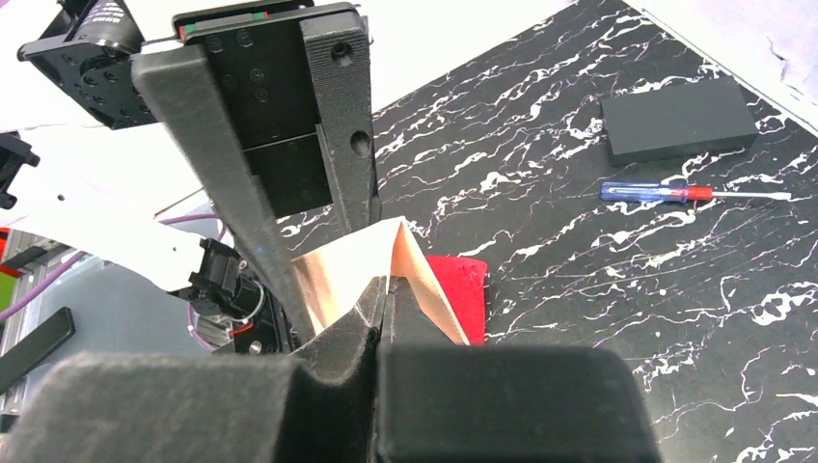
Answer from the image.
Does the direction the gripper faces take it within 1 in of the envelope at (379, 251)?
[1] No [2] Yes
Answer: 2
